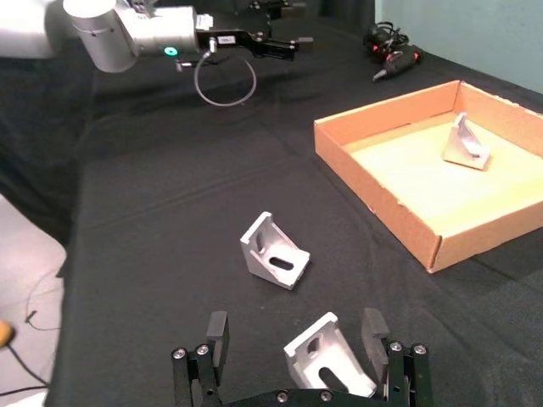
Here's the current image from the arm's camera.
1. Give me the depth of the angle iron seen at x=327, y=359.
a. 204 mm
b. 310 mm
a. 204 mm
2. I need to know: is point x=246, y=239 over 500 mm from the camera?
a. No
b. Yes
a. No
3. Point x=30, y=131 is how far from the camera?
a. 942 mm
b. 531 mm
a. 942 mm
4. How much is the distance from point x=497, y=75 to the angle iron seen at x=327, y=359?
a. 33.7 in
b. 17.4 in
a. 33.7 in
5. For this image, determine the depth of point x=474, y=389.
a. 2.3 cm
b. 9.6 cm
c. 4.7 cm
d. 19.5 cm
d. 19.5 cm
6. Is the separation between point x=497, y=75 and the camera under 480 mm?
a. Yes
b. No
b. No
